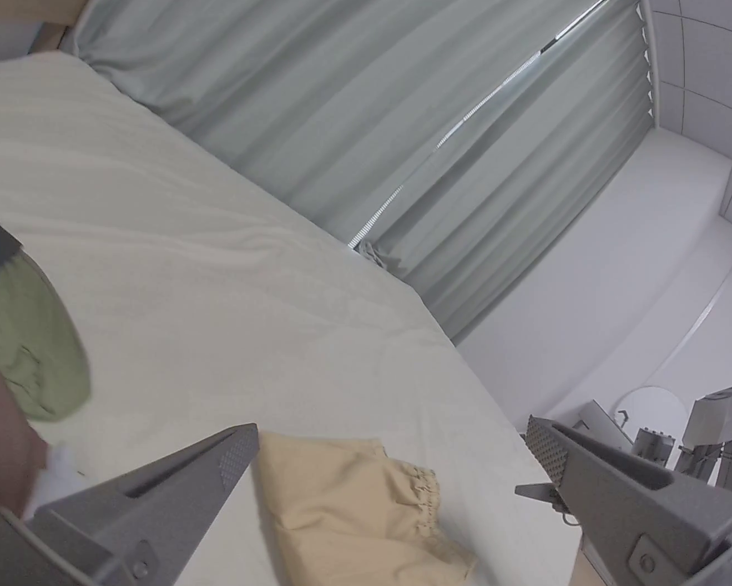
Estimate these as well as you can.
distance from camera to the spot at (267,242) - 0.71 m
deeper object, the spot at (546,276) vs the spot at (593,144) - the spot at (546,276)
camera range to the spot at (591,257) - 1.81 m
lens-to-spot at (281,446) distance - 0.28 m
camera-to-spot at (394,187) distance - 1.28 m
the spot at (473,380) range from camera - 1.15 m
